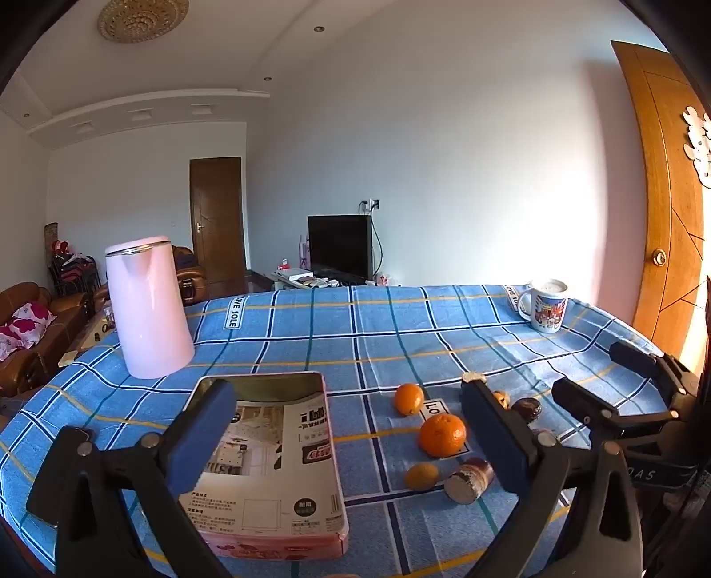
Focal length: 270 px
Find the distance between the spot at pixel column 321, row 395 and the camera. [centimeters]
30.7 cm
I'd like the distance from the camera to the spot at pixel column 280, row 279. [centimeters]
236.9 cm
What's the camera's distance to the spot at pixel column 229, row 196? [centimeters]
386.9 cm
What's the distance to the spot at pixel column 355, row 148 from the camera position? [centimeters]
184.5 cm
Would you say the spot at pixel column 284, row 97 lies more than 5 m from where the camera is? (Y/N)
N
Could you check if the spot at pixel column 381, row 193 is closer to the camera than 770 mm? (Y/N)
N
